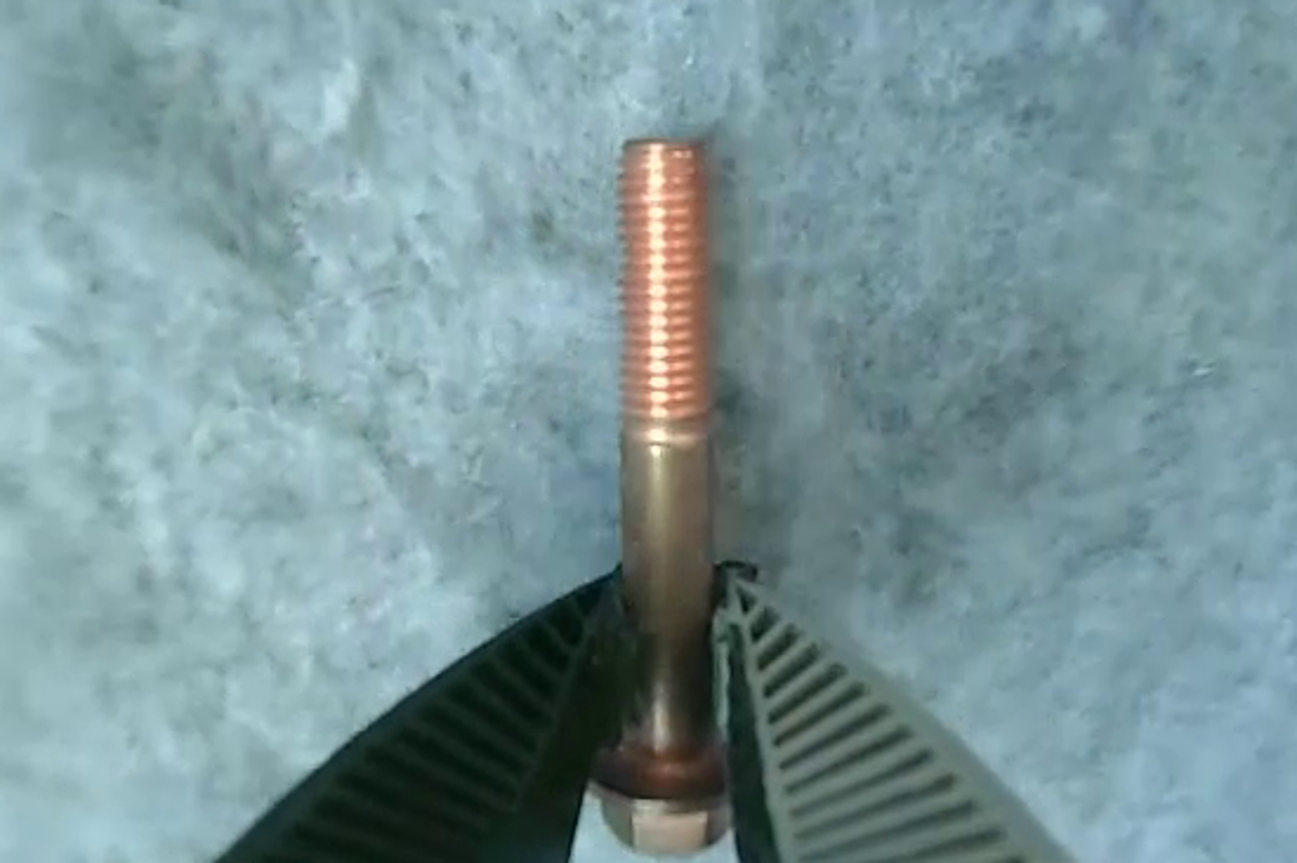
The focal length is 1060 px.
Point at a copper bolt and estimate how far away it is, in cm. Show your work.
Location: (661, 769)
Edges: (661, 140), (661, 850)
Size in pixels = 850 - 140 = 710 px
Physical size ~ 7.7 cm
Depth = focal length * physical size / size in pixels = 1060 * 7.7 / 710 = 11.5 cm
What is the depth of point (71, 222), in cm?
9.7
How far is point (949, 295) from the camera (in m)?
0.128
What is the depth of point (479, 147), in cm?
10.5
